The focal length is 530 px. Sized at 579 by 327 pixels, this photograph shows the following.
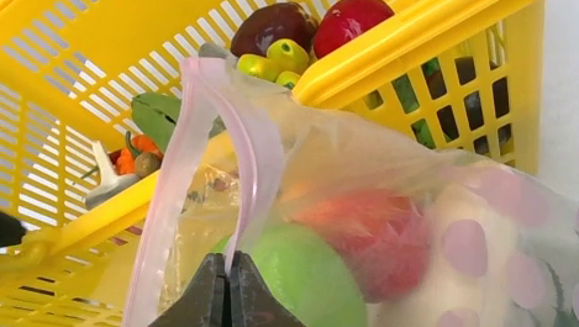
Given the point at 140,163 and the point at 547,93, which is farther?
the point at 140,163

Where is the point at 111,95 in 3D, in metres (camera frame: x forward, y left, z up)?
(0.587, 0.201, 0.077)

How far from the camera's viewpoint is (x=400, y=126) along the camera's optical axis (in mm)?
298

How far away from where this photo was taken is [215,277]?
118 mm

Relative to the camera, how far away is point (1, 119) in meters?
0.49

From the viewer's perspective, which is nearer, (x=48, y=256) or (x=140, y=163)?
(x=48, y=256)

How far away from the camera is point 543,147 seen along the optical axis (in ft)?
1.40

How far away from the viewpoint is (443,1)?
225 mm

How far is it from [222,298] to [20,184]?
0.43 m

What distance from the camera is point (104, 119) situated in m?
0.60

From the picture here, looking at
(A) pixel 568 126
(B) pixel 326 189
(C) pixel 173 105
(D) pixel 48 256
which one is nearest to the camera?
(B) pixel 326 189

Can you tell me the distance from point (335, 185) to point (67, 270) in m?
0.21

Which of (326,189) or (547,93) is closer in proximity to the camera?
(326,189)

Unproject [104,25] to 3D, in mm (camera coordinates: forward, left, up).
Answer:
(517, 184, 137)

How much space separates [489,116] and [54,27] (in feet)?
1.34

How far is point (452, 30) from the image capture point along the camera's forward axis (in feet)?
0.77

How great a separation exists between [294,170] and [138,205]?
123 mm

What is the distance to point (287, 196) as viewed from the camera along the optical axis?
0.583ft

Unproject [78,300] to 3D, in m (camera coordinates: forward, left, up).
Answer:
(0.366, 0.154, -0.100)

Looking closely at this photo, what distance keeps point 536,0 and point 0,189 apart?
0.43m

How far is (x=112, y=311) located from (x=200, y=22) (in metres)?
0.30

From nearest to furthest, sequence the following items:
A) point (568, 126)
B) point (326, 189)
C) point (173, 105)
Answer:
point (326, 189) → point (568, 126) → point (173, 105)

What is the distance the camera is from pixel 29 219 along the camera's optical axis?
18.08 inches
